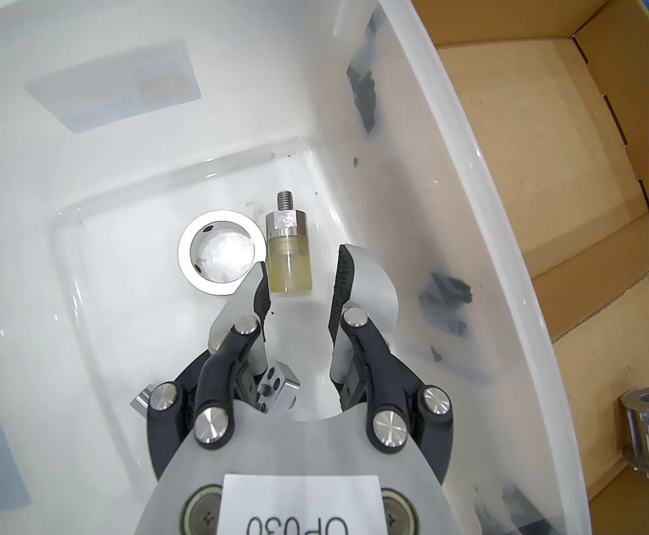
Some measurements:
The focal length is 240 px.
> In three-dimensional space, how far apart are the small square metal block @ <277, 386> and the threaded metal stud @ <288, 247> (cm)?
about 7.3 centimetres
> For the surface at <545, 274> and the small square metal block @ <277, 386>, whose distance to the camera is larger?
the surface at <545, 274>
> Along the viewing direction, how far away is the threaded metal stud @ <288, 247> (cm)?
about 13.4 centimetres
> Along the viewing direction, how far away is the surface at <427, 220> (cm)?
about 9.4 centimetres
